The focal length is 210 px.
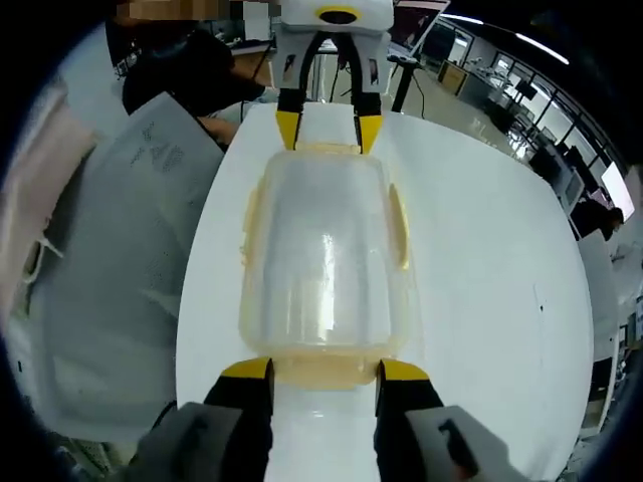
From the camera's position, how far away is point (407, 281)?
23.4 centimetres

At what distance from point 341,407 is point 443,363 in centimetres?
12.8

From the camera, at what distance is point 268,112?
37.1 centimetres

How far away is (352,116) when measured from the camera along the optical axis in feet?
1.248

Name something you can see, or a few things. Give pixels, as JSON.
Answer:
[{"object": "laptop", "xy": [410, 24]}]

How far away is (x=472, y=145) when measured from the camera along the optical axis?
16.39 inches

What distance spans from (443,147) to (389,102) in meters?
2.239

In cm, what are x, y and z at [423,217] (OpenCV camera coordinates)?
(14.5, -5.8, 27.8)

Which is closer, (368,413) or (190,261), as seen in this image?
(368,413)

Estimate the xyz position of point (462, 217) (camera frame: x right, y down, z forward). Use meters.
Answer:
(0.229, -0.066, 0.289)

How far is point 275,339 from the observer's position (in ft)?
0.533

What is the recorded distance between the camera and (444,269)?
0.246 m

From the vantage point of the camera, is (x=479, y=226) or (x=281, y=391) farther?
(x=479, y=226)

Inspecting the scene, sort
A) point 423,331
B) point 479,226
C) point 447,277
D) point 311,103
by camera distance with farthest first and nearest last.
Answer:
1. point 311,103
2. point 479,226
3. point 447,277
4. point 423,331

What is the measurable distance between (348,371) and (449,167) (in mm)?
419

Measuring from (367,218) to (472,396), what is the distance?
0.266 m

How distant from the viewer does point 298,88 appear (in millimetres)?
138

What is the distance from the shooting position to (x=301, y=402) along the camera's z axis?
0.173 meters
